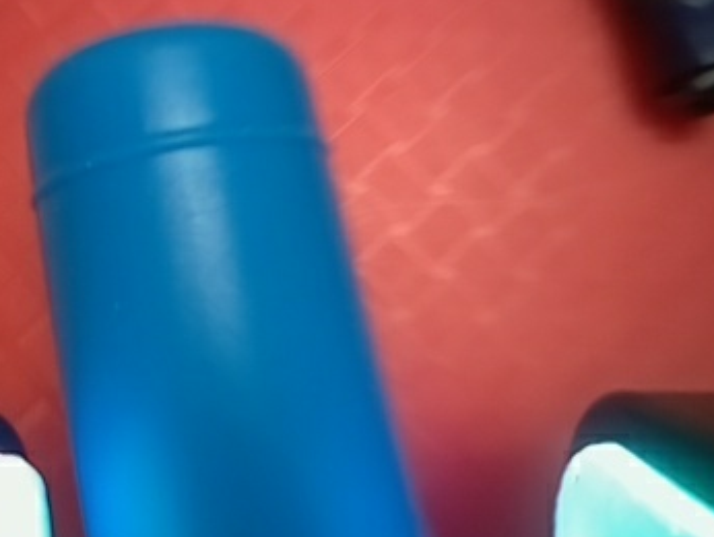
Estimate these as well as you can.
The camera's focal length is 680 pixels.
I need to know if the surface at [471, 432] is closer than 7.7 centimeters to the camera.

No.

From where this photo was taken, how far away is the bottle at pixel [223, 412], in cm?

6.4 centimeters.

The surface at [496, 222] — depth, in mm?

102 millimeters.

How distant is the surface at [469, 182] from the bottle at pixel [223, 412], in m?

0.055 meters.

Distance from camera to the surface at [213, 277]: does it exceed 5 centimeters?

Yes.

